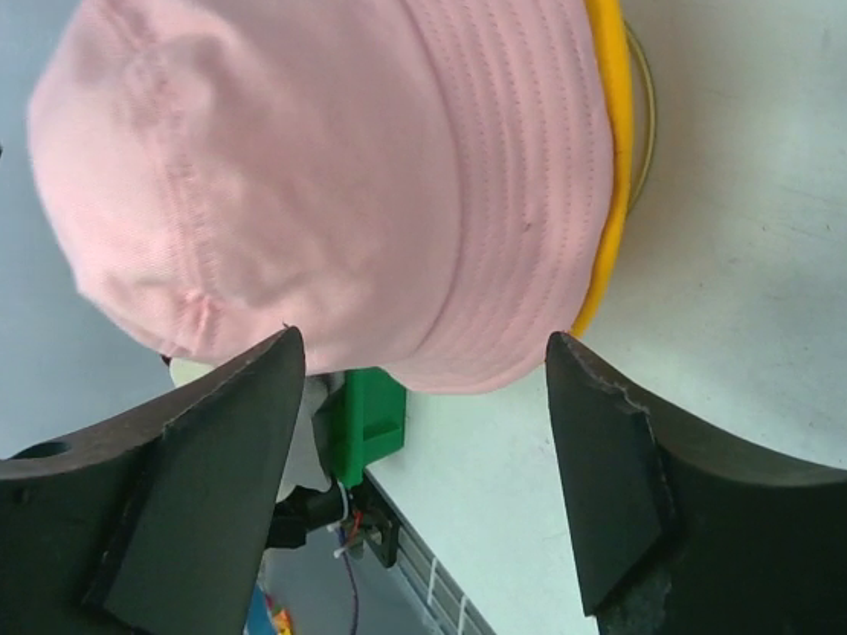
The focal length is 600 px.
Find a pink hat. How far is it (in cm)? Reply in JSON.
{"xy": [327, 132], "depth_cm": 17.6}
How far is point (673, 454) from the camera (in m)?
0.07
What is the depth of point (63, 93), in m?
0.18
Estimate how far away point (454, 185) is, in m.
0.20
